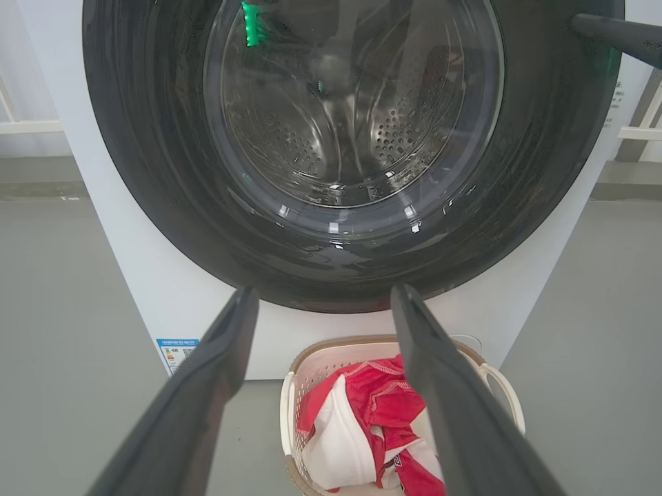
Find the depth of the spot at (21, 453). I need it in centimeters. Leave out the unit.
45.2
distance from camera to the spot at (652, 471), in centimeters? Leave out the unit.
55.3
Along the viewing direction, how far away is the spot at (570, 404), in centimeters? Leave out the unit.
65.3
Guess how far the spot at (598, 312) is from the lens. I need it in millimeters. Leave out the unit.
904
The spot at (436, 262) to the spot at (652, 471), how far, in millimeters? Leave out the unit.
584
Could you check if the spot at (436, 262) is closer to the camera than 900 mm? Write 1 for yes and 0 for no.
1
